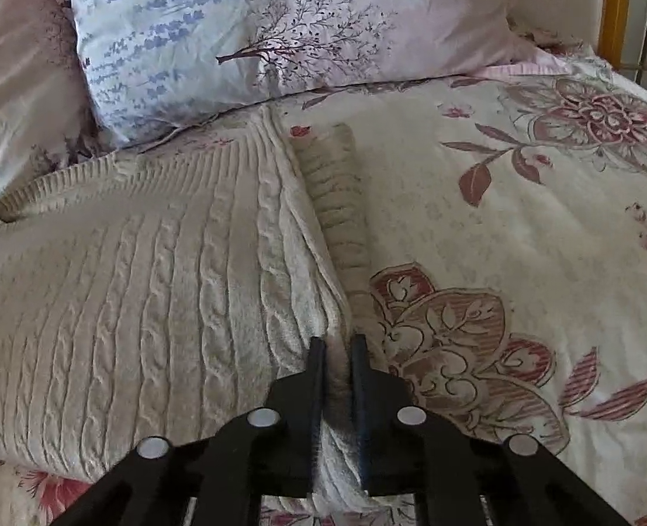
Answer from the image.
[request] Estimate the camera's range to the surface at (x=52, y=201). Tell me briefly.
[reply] Its depth is about 26.7 cm.
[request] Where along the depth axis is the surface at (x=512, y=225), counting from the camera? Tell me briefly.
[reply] 17.2 cm from the camera.
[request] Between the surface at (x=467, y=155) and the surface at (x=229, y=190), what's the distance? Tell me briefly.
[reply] Looks like 14.8 cm.
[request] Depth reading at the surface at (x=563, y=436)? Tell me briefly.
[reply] It's 10.5 cm away.
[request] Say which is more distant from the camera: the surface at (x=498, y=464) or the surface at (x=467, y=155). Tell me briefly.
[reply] The surface at (x=467, y=155) is more distant.
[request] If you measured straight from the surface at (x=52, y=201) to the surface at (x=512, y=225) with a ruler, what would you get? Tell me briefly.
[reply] approx 37.0 cm
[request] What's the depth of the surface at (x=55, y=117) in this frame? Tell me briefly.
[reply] I'd estimate 25.3 cm.
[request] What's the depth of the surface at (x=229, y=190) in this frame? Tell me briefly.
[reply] The camera is 19.1 cm from the surface at (x=229, y=190).
